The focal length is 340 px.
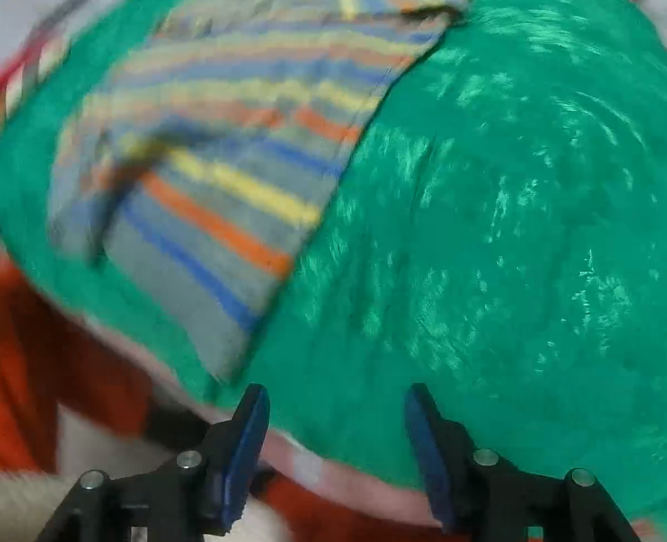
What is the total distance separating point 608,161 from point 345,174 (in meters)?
0.165

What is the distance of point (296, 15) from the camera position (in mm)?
270

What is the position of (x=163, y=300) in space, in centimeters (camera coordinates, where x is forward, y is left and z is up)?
(16.7, 9.2, -1.4)

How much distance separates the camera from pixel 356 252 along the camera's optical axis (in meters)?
0.154

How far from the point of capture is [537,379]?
0.384ft

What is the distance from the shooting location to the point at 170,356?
0.516 ft

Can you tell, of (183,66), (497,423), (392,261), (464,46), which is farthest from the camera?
(183,66)

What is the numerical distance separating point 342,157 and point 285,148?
33 mm

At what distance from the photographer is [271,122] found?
0.192 m

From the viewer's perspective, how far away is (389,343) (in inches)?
5.48

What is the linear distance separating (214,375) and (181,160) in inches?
5.43

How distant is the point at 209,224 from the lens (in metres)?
0.172

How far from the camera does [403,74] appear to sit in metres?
0.200

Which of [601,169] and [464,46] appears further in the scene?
[464,46]

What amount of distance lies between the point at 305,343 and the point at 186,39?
36.9 centimetres

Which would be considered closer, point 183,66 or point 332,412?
point 332,412

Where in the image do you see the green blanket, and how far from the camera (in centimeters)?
(524, 234), 14.1 centimeters

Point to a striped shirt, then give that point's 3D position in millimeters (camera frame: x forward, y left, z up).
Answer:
(230, 157), at (188, 60, 68)

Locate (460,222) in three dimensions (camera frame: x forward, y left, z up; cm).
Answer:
(14.9, -5.8, 2.3)
